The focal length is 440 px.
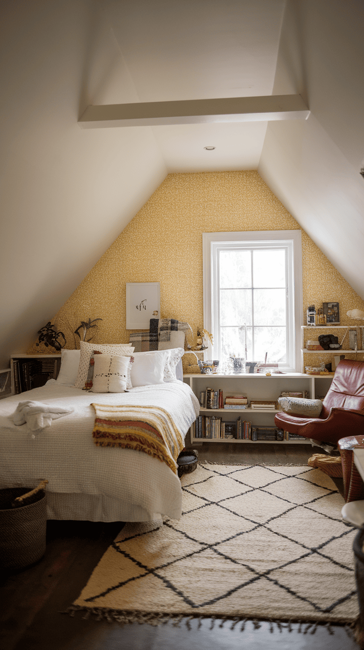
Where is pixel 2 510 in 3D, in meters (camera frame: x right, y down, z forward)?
(-0.87, 0.90, 2.15)

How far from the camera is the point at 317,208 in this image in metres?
3.80

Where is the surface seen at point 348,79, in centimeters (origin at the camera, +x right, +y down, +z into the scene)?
(79, -116, 210)

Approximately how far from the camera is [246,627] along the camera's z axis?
182 centimetres

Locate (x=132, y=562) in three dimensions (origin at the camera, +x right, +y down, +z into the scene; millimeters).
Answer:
(-255, 1224, 2293)

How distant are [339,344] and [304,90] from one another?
8.10 ft

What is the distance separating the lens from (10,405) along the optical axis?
125 inches

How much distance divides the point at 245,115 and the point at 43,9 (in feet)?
4.35

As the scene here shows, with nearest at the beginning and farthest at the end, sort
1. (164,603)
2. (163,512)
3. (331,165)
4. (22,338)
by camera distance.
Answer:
(164,603), (163,512), (331,165), (22,338)

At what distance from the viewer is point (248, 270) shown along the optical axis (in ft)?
16.3

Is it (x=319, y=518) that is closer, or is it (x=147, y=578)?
(x=147, y=578)

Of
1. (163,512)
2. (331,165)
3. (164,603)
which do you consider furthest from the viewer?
(331,165)

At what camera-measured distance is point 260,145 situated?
4164mm

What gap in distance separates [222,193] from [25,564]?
13.0ft

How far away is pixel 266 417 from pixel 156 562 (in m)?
2.68

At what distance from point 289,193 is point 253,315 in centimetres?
137

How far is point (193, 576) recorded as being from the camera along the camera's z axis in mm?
2158

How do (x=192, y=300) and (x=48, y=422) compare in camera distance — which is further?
(x=192, y=300)

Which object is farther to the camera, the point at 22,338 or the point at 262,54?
the point at 22,338

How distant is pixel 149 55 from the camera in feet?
9.00

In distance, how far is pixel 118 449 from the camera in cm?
248

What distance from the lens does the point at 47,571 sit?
2.21 metres

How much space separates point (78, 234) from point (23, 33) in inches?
82.2
